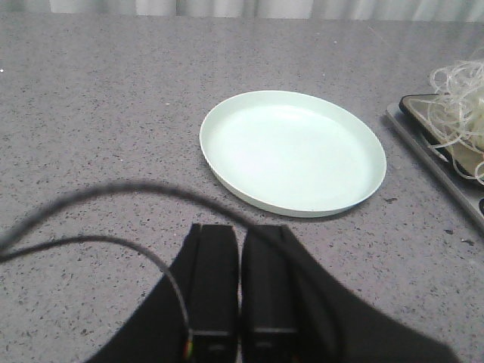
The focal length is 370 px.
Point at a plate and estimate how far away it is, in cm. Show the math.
Position in the image: (293, 150)
Endpoints: (199, 135), (384, 172)
Size in the image = √((384 − 199)² + (172 − 135)²) = 189 px
Physical size ≈ 17.8 cm
Distance from the camera = focal length × physical size / size in the image = 370 × 17.8 / 189 = 34.8 cm
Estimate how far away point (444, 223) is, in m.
0.33
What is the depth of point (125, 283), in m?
0.26
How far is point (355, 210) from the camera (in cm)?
33.4
